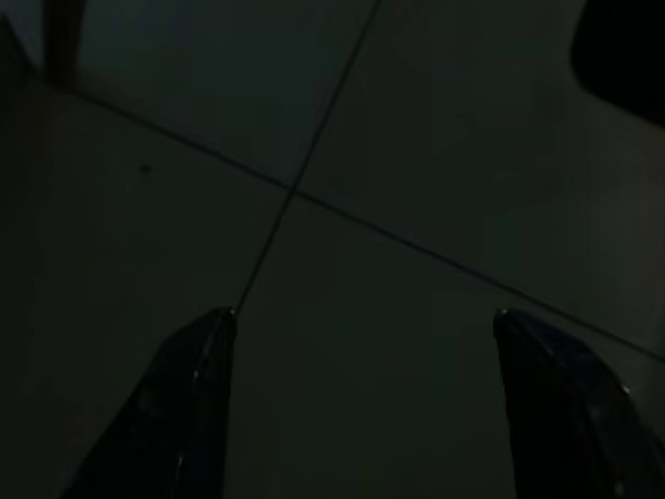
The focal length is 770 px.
Please report the distance between the lens and the surface at (563, 377). Answer: The z-distance from the camera to the surface at (563, 377) is 88mm.
Is the surface at (72, 27) or is the surface at (382, 55) the farther one from the camera? Answer: Measured from the camera, the farther of the surface at (72, 27) and the surface at (382, 55) is the surface at (382, 55).
distance camera the surface at (647, 431) Answer: The surface at (647, 431) sits 81mm from the camera.
What's the camera depth reading for the surface at (424, 227)? Answer: The camera is separated from the surface at (424, 227) by 744mm.
The surface at (648, 358) is how far from the camera? Answer: In this image, the depth of the surface at (648, 358) is roughly 765mm.
Camera-to-surface at (558, 59) range? Answer: In camera coordinates, the surface at (558, 59) has a depth of 817mm.
Please compute the straight-line distance between the surface at (424, 227) and the surface at (563, 377). Answer: Straight-line distance, the surface at (424, 227) to the surface at (563, 377): 660mm.
Estimate the distance that separates the surface at (382, 55) and the surface at (647, 431). Answer: The 3D distance between the surface at (382, 55) and the surface at (647, 431) comes to 733mm.
